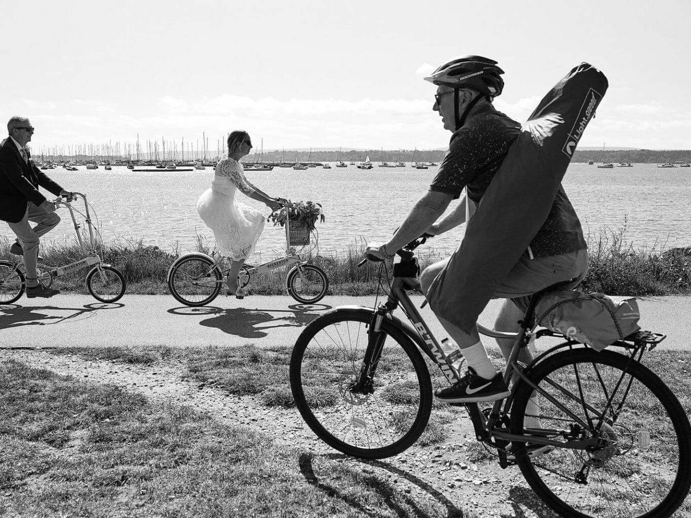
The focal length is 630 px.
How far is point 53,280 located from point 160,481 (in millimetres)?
7063

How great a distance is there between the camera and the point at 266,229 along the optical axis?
23980mm

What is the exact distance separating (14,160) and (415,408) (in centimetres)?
612

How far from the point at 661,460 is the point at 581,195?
65.6 m

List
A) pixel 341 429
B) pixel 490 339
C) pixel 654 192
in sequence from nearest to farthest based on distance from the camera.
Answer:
pixel 341 429 < pixel 490 339 < pixel 654 192

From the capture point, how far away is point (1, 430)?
397cm

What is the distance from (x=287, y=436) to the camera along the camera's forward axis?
159 inches

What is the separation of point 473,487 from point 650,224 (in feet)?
107

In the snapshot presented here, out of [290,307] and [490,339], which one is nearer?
[490,339]

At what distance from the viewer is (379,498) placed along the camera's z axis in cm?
331

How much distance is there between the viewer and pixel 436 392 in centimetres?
330

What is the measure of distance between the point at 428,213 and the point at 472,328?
1.94 feet

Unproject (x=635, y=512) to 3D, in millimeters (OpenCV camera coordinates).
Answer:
(1390, 1216, 3001)

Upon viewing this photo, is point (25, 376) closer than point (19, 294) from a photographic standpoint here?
Yes

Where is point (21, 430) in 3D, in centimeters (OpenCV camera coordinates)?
(-202, 107, 398)

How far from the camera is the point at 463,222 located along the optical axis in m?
3.67

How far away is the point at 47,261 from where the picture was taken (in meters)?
11.2

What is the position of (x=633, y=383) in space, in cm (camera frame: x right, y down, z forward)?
(129, 56, 281)

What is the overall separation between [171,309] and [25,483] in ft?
14.9

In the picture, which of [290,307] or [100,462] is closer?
[100,462]

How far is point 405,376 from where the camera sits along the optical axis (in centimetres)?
475

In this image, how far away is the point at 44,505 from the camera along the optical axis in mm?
3139

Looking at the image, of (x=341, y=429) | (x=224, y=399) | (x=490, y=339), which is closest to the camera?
(x=341, y=429)
